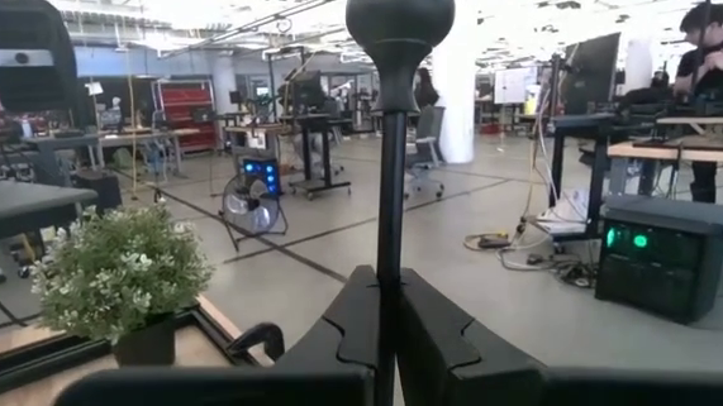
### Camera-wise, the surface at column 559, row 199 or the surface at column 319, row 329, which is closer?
the surface at column 319, row 329

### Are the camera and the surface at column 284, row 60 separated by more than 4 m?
yes

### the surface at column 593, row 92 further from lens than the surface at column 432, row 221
no

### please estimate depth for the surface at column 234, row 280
around 2.66 m

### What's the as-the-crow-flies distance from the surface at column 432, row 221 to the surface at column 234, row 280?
around 1.72 m

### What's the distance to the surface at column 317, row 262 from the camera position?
around 2.88 m

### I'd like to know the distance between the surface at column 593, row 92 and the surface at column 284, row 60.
around 3.79 m

